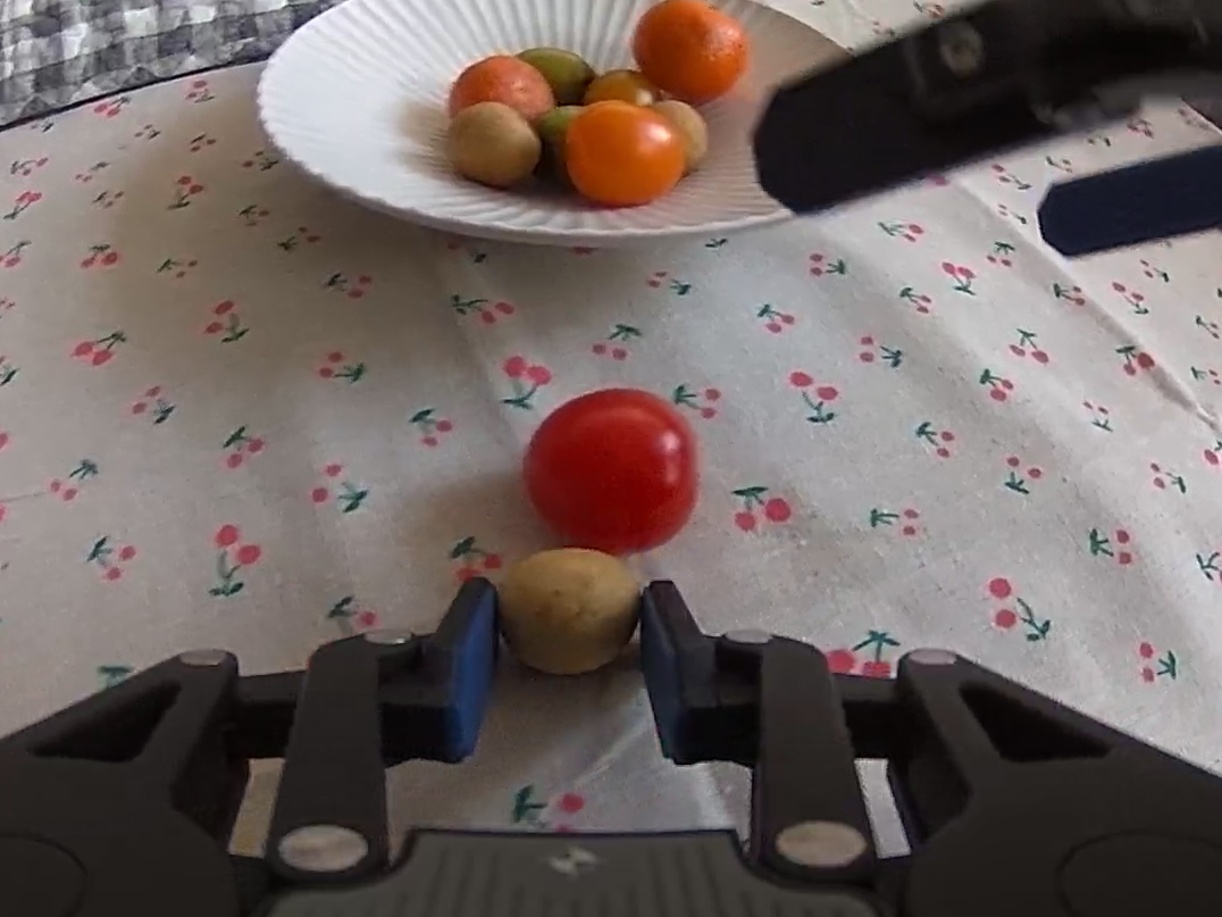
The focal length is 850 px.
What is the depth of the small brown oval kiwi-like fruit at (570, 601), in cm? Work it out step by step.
Physical span ≈ 2.3 cm
Endpoints: (561, 548), (583, 672)
Span in pixels = √((583 - 561)² + (672 - 548)²) = 126 px
Depth = focal length × physical span / span in pixels = 850 × 2.3 / 126 = 15.5 cm
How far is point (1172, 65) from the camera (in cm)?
6.3
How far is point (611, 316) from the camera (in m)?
0.242
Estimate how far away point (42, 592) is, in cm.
16.9
